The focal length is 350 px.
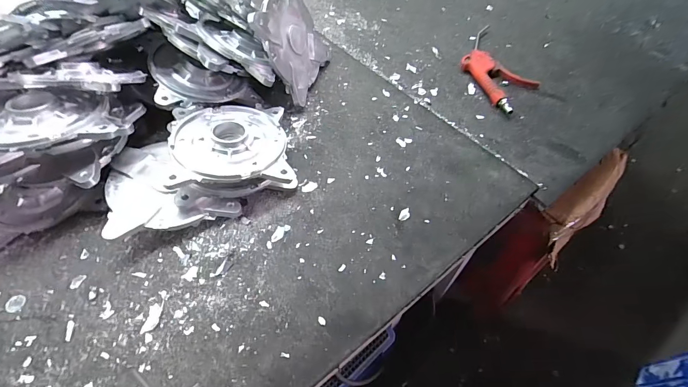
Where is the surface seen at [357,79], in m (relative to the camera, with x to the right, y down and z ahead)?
(0.022, -0.189, 0.579)

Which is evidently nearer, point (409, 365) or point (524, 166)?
point (524, 166)

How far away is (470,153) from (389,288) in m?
0.228

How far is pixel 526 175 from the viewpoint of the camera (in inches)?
17.98

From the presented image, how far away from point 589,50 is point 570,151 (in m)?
0.256

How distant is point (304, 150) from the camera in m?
0.494

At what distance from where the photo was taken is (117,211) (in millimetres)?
393

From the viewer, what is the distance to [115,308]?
1.209ft

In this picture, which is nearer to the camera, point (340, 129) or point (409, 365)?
point (340, 129)

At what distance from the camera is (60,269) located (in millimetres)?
393

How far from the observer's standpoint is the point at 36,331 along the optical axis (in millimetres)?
354

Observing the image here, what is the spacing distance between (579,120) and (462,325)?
1.968ft

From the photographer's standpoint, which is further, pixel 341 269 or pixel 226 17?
pixel 226 17

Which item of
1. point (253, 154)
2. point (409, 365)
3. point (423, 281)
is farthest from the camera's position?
point (409, 365)

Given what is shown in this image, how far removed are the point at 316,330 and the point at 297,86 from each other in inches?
13.55

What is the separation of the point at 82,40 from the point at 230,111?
0.183 meters

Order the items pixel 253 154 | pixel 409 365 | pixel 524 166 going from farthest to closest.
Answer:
1. pixel 409 365
2. pixel 524 166
3. pixel 253 154

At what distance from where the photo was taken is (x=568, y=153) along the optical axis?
474mm

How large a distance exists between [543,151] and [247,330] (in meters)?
0.441

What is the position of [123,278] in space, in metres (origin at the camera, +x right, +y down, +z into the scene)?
(-0.245, 0.094, 0.388)

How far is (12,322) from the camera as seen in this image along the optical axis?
1.180ft

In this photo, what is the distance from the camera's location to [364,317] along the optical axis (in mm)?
362

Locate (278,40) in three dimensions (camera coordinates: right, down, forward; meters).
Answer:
(-0.091, -0.211, 0.480)
